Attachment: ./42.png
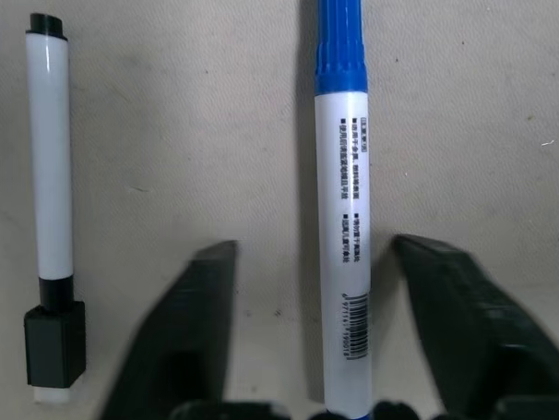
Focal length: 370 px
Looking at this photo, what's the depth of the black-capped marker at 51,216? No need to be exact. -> about 0.10 metres
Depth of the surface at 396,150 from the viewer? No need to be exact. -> about 0.10 metres
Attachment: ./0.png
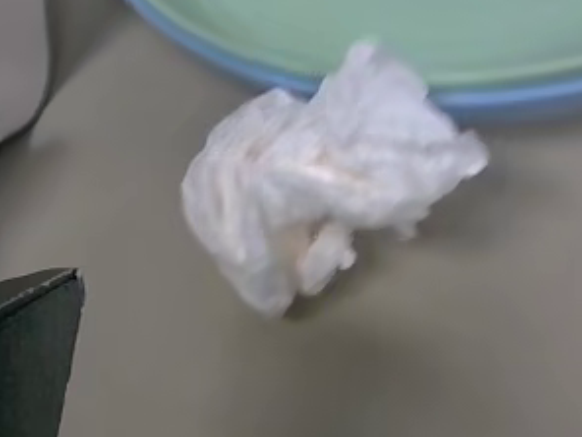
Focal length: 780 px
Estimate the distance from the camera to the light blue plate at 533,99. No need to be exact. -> about 0.15 metres
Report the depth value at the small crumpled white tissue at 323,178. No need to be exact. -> about 0.14 metres
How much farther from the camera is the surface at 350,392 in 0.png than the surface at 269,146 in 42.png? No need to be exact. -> 0.05 metres
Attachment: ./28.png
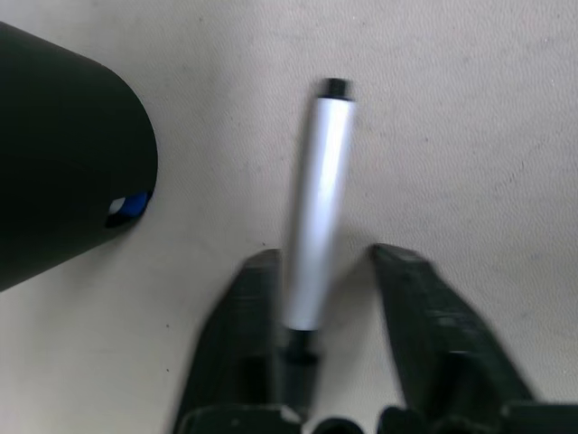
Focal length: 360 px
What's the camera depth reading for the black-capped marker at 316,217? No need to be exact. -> about 0.11 metres
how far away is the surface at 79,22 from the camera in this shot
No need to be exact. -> about 0.11 metres
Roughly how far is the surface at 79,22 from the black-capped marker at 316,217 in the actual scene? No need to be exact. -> about 0.10 metres
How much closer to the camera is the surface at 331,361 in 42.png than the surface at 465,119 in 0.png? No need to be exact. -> 0.05 metres
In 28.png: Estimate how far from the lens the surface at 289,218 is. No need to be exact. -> about 0.11 metres
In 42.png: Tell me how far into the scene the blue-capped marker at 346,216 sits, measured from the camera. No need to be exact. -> about 0.10 metres
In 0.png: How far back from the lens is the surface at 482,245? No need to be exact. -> about 0.16 metres
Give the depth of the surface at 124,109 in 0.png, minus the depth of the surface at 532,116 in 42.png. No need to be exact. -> 0.09 metres
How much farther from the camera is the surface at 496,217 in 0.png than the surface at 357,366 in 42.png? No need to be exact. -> 0.06 metres
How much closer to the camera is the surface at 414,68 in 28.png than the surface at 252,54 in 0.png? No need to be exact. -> 0.07 metres
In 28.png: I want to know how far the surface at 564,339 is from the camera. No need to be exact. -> about 0.10 metres
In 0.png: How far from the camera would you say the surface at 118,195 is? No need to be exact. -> about 0.18 metres
